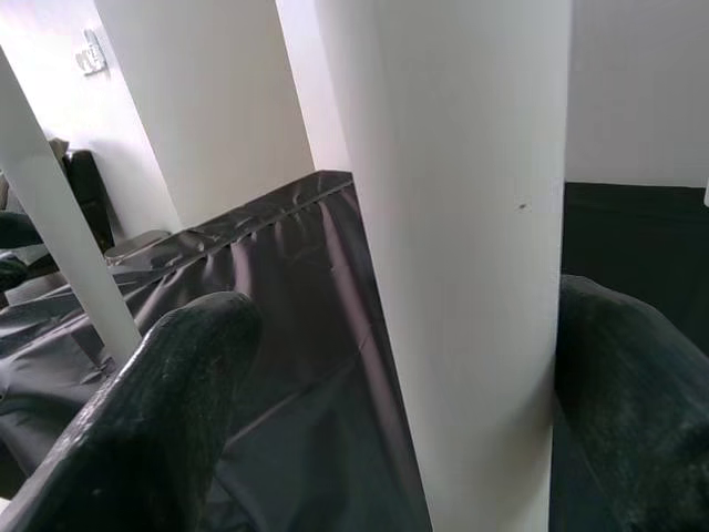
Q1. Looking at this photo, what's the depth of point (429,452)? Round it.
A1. 9 cm.

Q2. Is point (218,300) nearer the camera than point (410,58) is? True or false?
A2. False.

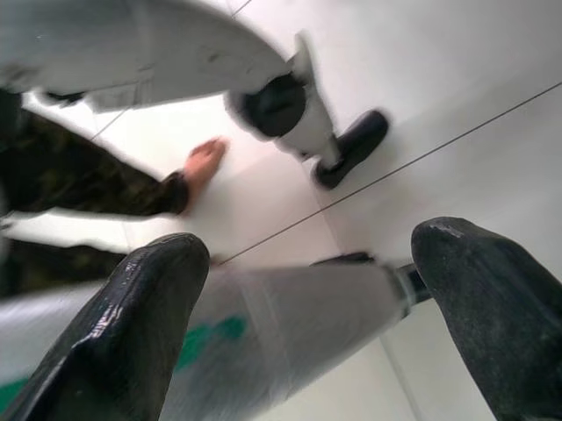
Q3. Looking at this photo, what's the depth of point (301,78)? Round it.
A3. 37 cm.

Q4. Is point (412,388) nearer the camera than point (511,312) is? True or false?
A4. False.

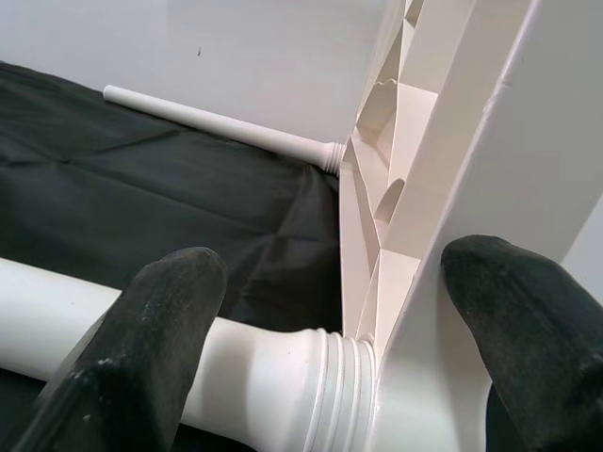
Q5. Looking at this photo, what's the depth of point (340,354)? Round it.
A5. 11 cm.

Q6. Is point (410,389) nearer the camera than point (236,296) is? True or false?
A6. True.

